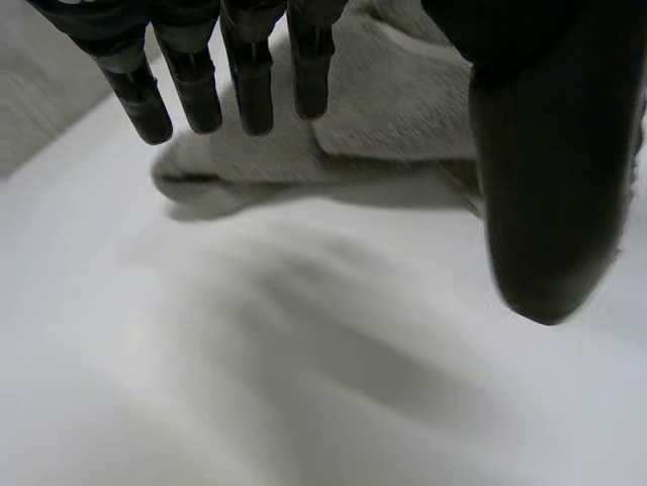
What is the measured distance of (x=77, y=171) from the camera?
50.0 cm

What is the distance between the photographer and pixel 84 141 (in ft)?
1.84

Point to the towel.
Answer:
(384, 123)

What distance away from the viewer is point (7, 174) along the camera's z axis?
586 mm

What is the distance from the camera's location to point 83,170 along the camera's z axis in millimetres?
497

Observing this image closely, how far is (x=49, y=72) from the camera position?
599mm
